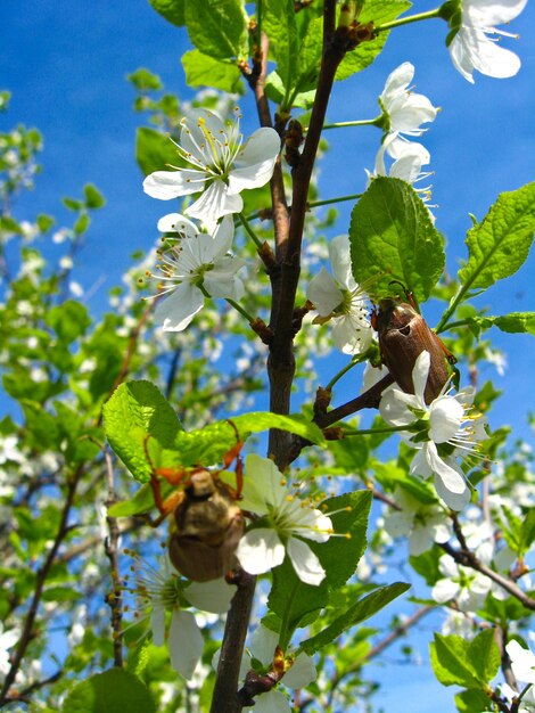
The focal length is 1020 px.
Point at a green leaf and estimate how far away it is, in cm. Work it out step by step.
Location: (395, 239)
Edge pixels: (372, 180), (419, 301)
Size in pixels = √((419 - 372)² + (301 - 180)²) = 130 px
Real size ≈ 2.4 cm
Depth = focal length × real size / size in pixels = 1020 × 2.4 / 130 = 18.8 cm
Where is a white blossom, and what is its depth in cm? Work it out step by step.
Location: (436, 432)
Edge pixels: (414, 363), (464, 505)
Size in pixels = √((464 - 414)² + (505 - 363)²) = 151 px
Real size ≈ 2.8 cm
Depth = focal length × real size / size in pixels = 1020 × 2.8 / 151 = 18.9 cm
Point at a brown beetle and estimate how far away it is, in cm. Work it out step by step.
Location: (202, 517)
Edge pixels: (204, 581), (229, 421)
Size in pixels = √((229 - 204)² + (581 - 421)²) = 162 px
Real size ≈ 2.4 cm
Depth = focal length × real size / size in pixels = 1020 × 2.4 / 162 = 15.1 cm
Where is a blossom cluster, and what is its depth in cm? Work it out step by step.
Location: (214, 207)
Edge pixels: (178, 330), (237, 112)
Size in pixels = √((237 - 178)² + (330 - 112)²) = 226 px
Real size ≈ 4.8 cm
Depth = focal length × real size / size in pixels = 1020 × 4.8 / 226 = 21.7 cm
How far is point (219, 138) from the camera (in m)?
0.23
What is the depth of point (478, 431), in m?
0.21
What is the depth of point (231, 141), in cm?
22.3
